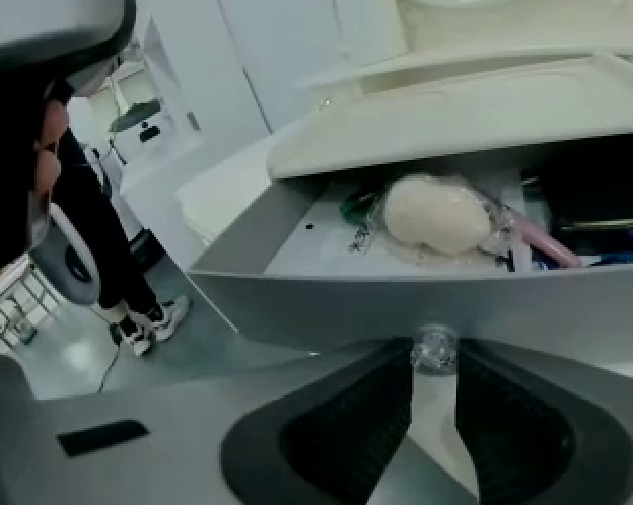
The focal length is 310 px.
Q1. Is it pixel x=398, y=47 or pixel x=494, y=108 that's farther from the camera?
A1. Pixel x=398, y=47.

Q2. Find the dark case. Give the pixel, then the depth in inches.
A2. x=611, y=207, 3.7 inches

